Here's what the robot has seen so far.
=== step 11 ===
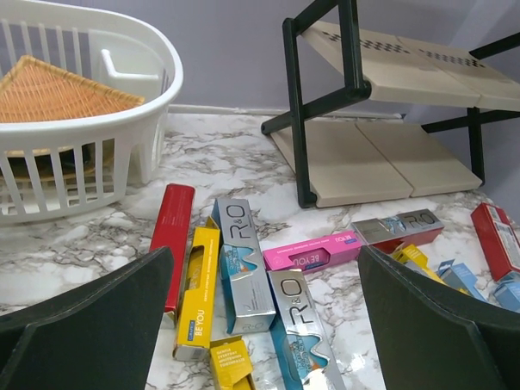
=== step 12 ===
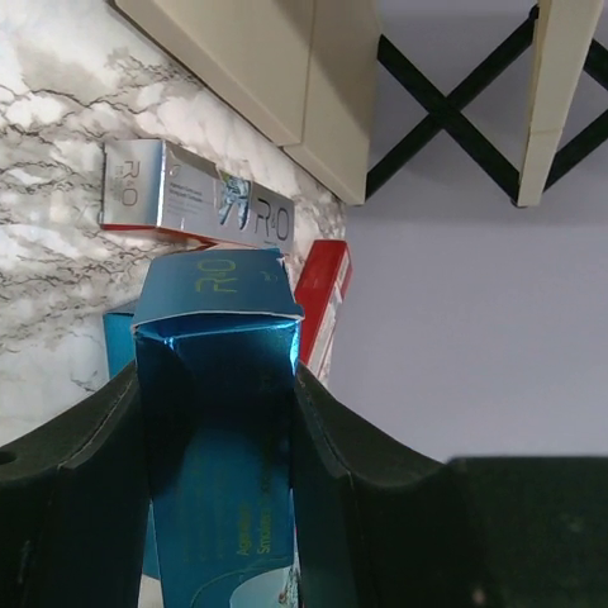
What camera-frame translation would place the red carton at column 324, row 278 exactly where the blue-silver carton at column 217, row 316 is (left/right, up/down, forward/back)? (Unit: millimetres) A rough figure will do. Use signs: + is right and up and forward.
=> -93, -36, -436
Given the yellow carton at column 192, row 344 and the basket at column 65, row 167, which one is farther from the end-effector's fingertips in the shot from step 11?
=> basket
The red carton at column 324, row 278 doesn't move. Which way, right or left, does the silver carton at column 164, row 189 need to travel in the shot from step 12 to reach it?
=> right
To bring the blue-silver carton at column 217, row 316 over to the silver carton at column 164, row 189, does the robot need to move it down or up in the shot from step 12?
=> up
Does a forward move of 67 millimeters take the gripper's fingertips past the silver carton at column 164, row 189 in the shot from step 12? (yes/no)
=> No.
